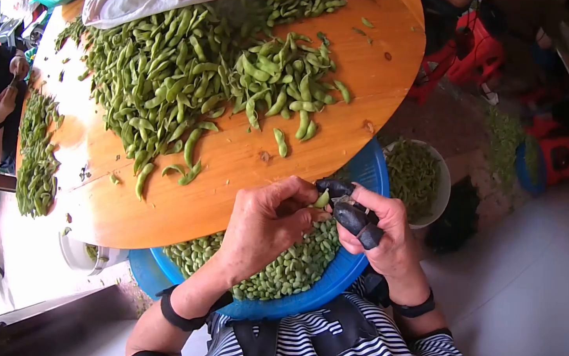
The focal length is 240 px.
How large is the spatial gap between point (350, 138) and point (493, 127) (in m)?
1.66

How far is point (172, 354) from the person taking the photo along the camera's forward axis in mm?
245

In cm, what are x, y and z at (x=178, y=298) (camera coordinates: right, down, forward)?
(-12.2, 13.7, 23.1)

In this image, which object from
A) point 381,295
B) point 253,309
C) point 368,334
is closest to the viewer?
point 368,334

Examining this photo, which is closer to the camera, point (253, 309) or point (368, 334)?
point (368, 334)

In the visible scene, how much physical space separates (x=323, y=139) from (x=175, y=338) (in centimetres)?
34.2

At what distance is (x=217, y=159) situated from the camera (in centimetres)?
32.8

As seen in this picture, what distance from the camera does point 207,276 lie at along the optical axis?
0.23 meters

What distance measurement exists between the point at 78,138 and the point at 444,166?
109.7 cm

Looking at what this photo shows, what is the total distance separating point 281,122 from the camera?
33.3 cm

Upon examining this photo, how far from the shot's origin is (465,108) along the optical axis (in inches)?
47.78

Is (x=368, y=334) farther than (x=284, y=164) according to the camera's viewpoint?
No

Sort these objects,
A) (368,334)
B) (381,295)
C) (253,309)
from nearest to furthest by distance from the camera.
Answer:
(368,334), (381,295), (253,309)

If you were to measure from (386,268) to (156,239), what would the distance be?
311 mm

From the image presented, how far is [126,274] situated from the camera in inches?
39.60

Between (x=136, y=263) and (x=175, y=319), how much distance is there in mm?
809

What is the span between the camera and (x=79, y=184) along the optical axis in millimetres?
314

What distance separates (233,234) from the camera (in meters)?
0.23

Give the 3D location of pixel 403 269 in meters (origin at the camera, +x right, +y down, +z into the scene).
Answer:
(0.128, 0.097, 0.221)

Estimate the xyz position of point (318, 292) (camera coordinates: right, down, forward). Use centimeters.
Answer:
(5.6, 18.4, 35.5)

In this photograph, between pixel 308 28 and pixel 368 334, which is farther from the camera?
pixel 308 28

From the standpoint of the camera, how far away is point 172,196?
0.32m

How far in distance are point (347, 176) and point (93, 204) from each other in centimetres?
47.6
